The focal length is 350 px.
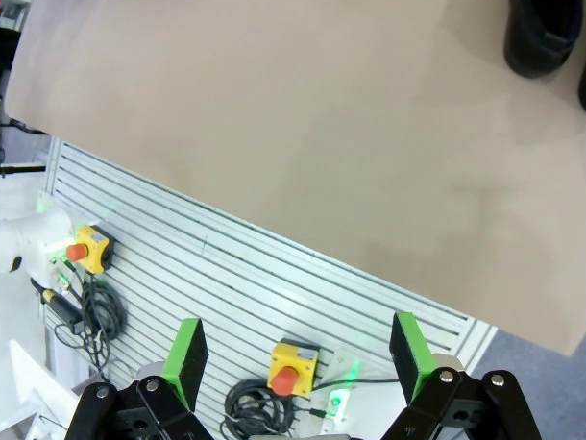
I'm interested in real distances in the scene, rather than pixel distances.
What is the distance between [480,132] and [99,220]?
0.747 meters

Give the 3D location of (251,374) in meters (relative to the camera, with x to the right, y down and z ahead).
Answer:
(-0.082, 0.304, 0.639)

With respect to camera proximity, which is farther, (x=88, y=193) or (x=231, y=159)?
(x=88, y=193)

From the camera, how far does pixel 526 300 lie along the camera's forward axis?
0.353m

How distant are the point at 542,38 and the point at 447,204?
213mm

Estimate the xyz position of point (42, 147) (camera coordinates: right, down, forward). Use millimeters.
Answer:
(-1657, -486, 1855)

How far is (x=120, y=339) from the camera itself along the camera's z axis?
740 millimetres

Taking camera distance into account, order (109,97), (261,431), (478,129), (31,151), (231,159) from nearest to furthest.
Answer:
(478,129) → (231,159) → (109,97) → (261,431) → (31,151)

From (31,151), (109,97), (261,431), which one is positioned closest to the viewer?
(109,97)

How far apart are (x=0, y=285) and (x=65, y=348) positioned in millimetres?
280

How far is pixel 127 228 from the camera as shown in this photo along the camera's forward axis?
26.79 inches

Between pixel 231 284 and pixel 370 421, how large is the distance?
337 millimetres

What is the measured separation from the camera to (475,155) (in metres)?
0.352

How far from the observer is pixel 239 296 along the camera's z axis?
0.619 metres

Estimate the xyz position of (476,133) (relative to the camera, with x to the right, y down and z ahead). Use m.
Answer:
(0.206, -0.099, 0.348)

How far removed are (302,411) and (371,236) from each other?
41.2cm

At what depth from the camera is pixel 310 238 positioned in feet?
1.385

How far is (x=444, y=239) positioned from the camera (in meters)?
0.375

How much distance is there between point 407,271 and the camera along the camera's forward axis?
39.3 centimetres

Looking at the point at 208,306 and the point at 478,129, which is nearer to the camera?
the point at 478,129

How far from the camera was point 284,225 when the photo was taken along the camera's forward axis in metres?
0.429

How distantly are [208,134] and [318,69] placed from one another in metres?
0.165

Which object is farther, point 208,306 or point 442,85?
point 208,306
